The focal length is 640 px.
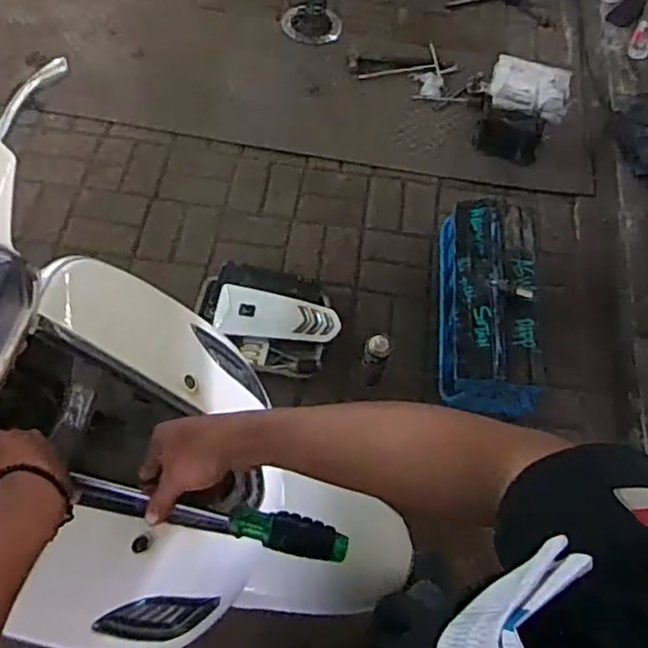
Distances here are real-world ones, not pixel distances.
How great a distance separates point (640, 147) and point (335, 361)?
1139 mm

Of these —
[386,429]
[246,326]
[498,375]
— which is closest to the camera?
[386,429]

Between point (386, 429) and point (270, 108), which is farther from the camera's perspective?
point (270, 108)

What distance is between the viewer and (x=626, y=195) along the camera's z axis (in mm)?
1837

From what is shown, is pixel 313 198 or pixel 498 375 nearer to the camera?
pixel 498 375

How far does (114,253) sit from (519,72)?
4.365 feet

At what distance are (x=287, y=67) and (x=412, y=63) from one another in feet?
1.455

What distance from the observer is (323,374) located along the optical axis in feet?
5.261

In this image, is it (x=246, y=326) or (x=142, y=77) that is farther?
(x=142, y=77)

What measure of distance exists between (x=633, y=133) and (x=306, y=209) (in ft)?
3.334

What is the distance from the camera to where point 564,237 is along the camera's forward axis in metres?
1.946

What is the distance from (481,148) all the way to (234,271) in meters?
0.955

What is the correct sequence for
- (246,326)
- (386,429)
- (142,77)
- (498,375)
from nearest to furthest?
(386,429) < (498,375) < (246,326) < (142,77)

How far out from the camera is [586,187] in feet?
6.315

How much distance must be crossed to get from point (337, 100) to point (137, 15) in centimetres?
82.5

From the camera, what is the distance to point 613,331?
163.0 cm

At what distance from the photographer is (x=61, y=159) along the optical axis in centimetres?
199.8

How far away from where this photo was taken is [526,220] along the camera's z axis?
5.595ft

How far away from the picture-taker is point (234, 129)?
220.6 centimetres

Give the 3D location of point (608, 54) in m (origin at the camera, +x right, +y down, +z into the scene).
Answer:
(0.952, -0.902, 2.110)

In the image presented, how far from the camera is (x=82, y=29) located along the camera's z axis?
2.296 meters

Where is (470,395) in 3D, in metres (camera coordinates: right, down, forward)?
(0.344, 0.167, 1.492)

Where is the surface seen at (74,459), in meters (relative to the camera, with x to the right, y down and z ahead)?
(-0.253, 0.137, 0.656)
